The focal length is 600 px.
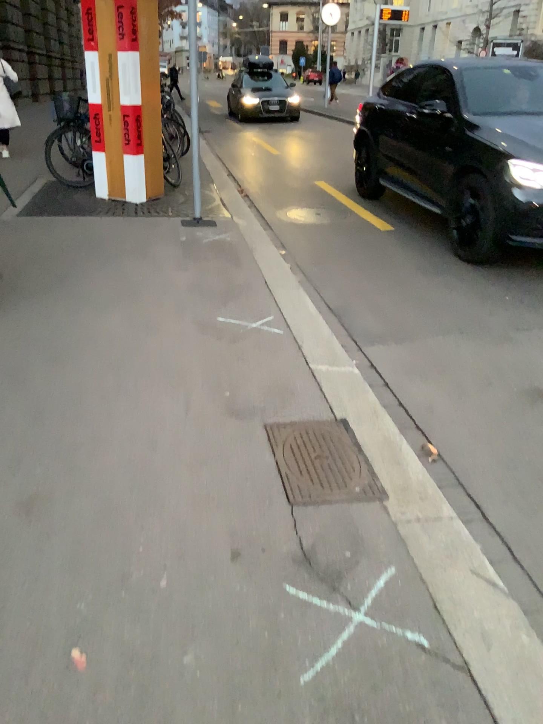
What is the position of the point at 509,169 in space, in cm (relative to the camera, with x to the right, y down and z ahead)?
(188, -145, 473)

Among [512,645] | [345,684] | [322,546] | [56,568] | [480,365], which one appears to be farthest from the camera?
[480,365]

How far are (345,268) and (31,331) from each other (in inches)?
98.8

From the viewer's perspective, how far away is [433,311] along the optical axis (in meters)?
4.11

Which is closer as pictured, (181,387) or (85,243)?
(181,387)

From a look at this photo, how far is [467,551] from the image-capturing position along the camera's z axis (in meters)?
1.94

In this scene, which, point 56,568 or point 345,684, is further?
point 56,568

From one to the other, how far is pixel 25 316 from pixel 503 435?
2.68 meters

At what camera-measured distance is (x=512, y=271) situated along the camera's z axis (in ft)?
16.0

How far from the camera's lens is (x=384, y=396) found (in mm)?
3020

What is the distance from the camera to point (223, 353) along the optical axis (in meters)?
3.16

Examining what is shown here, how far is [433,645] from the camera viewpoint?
1596mm

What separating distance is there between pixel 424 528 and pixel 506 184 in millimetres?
3608

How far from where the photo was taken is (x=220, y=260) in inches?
186

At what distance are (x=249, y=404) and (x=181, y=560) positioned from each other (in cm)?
98

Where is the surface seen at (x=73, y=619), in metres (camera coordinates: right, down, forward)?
(-0.53, 0.71, 1.61)

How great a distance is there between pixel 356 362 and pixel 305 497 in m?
1.36

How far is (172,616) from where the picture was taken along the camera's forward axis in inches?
64.4

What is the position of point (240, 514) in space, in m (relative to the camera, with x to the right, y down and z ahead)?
(-0.10, 0.54, 2.03)

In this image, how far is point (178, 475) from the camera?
2.21m

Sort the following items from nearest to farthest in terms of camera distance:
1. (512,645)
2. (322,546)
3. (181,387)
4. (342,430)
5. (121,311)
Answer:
1. (512,645)
2. (322,546)
3. (342,430)
4. (181,387)
5. (121,311)

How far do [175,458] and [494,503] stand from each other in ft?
4.04

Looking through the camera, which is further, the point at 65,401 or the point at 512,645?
the point at 65,401
